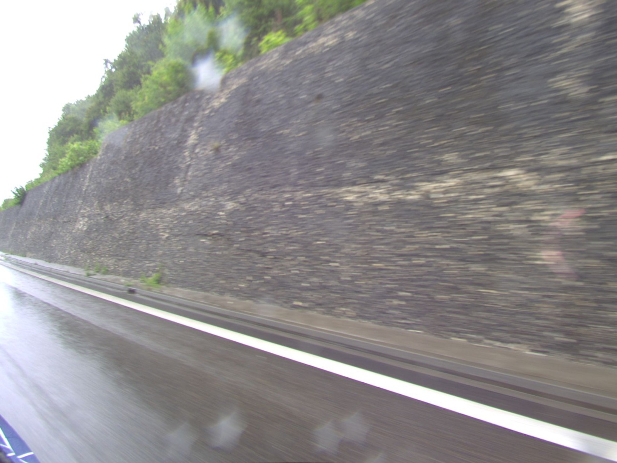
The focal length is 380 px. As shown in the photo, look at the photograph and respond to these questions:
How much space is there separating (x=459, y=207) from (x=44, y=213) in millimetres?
26240

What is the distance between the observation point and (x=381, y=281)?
5.90 meters

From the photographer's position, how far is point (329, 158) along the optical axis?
730 cm

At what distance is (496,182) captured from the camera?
5088 millimetres

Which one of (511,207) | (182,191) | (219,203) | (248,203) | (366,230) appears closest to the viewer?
(511,207)

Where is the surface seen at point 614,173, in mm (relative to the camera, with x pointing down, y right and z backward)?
(-624, 3400, -4360)

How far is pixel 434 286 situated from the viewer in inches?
206

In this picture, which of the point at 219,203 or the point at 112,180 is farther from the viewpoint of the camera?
the point at 112,180

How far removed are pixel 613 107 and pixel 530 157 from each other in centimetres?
94

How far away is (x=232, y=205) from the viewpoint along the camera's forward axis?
9179 mm

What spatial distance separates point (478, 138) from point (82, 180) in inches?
777

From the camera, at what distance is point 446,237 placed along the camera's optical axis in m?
5.37

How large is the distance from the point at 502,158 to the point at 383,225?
1869 mm

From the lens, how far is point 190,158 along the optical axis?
11.4m

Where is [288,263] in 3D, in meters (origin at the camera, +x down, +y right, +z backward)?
(0.59, -0.38, -7.32)

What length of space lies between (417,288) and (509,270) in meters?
1.20

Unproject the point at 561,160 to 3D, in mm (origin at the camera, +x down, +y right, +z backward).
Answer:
(-836, 3063, -4733)

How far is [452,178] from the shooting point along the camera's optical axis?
5.53 meters

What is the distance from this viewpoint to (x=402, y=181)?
6.14 m

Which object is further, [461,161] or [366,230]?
[366,230]

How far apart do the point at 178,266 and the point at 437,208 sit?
275 inches

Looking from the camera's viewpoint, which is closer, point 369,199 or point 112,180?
point 369,199

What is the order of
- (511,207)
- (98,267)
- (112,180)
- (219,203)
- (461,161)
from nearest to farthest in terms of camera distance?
(511,207)
(461,161)
(219,203)
(98,267)
(112,180)
